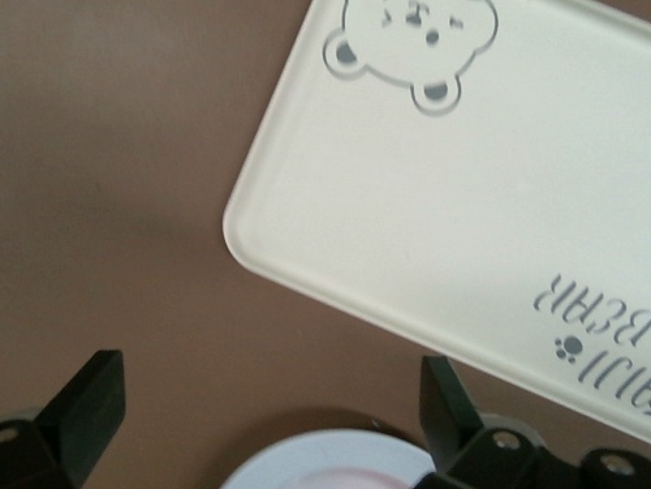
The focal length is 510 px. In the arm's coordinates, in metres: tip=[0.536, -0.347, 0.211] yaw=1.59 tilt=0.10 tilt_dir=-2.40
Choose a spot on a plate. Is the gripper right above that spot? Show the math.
Plate: pixel (328, 464)
Going straight down, the gripper lands at: (309, 270)
Gap right in the image ~ 0.012 m
Gap up in the image ~ -0.140 m
Image right, in the arm's axes = (cos(yaw), sin(yaw)) = (cos(1.59), sin(1.59)) = (-0.019, 1.000)
Image up, in the arm's axes = (-sin(yaw), cos(yaw)) = (-1.000, -0.019)
Move = gap right * image right + gap up * image up = 0.012 * (-0.019, 1.000) + (-0.140) * (-1.000, -0.019) = (0.140, 0.015) m
Goal = tip + move = (0.536, -0.347) + (0.140, 0.015) = (0.676, -0.332) m
Length of the move = sqrt(0.140**2 + 0.015**2) = 0.141 m
Lined up (within 0.02 m)? 0.141 >= 0.02, so no
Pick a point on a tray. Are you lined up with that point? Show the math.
Tray: pixel (478, 172)
Going straight down, the gripper lands at: (309, 270)
Gap right in the image ~ 0.123 m
Gap up in the image ~ 0.070 m
Image right, in the arm's axes = (cos(yaw), sin(yaw)) = (cos(1.59), sin(1.59)) = (-0.019, 1.000)
Image up, in the arm's axes = (-sin(yaw), cos(yaw)) = (-1.000, -0.019)
Move = gap right * image right + gap up * image up = 0.123 * (-0.019, 1.000) + 0.070 * (-1.000, -0.019) = (-0.072, 0.122) m
Goal = tip + move = (0.536, -0.347) + (-0.072, 0.122) = (0.464, -0.225) m
Length of the move = sqrt((-0.072)**2 + 0.122**2) = 0.142 m
Lined up (within 0.02 m)? 0.142 >= 0.02, so no
